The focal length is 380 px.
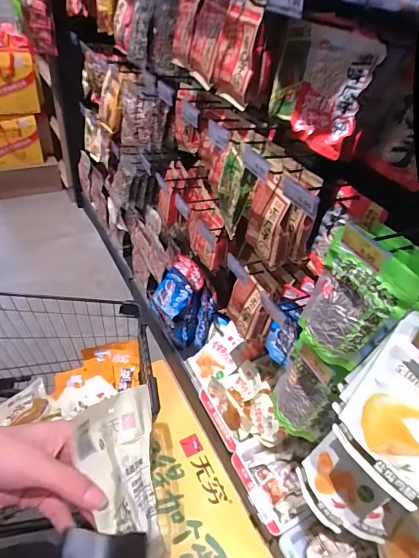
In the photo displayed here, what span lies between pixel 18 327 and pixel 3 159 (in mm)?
1711

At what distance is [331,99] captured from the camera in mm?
773

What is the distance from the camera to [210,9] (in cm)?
107.4

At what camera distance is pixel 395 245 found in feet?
2.187

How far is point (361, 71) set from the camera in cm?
71.0

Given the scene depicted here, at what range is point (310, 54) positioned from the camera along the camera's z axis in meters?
0.800

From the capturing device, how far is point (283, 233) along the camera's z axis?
87.2 centimetres

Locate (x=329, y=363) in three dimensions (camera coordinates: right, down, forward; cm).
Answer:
(24.0, 17.0, 75.1)

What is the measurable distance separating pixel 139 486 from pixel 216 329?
1075 mm

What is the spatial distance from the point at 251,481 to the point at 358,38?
1.141 meters

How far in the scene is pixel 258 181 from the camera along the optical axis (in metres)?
0.908

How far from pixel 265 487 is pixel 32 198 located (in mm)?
2115

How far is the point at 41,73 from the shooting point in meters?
1.966

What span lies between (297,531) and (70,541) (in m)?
0.958

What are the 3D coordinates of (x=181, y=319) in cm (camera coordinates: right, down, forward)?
(-11.9, 17.1, 159.3)

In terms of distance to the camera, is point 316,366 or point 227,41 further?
point 227,41

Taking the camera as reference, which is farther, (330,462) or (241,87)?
(241,87)

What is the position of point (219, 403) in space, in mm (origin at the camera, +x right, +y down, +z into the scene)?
(34, 425, 1279)

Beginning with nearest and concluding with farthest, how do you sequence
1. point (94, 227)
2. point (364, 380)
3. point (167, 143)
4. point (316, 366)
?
point (364, 380) → point (316, 366) → point (167, 143) → point (94, 227)

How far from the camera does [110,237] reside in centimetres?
193.9

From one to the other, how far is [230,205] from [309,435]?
0.617m

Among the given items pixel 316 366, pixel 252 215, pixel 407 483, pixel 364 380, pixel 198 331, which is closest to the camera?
pixel 407 483

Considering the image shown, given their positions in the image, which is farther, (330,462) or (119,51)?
(119,51)
